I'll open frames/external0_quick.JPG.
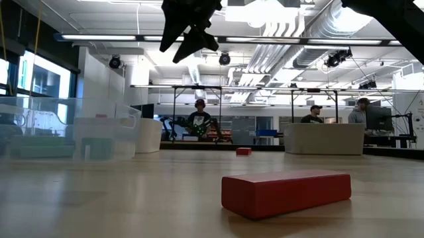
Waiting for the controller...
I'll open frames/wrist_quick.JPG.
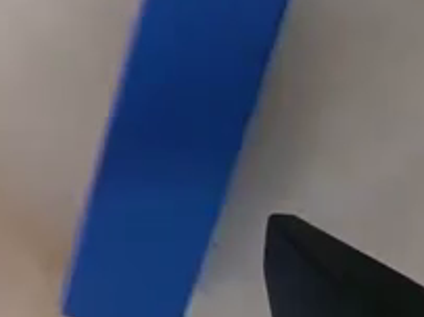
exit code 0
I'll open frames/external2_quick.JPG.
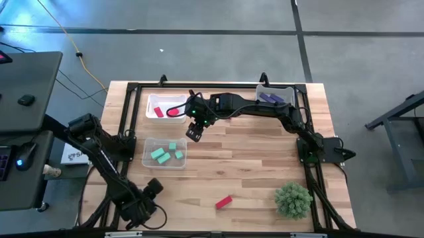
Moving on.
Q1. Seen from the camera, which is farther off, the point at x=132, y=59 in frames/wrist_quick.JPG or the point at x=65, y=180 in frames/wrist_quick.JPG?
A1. the point at x=65, y=180 in frames/wrist_quick.JPG

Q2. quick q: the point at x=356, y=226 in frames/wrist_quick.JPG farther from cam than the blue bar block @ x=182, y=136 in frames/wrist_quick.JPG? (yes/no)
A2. yes

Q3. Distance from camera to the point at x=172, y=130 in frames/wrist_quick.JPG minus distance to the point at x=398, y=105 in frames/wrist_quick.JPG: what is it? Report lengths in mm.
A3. -22 millimeters

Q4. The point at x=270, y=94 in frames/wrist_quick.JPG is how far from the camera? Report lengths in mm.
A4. 137 millimeters

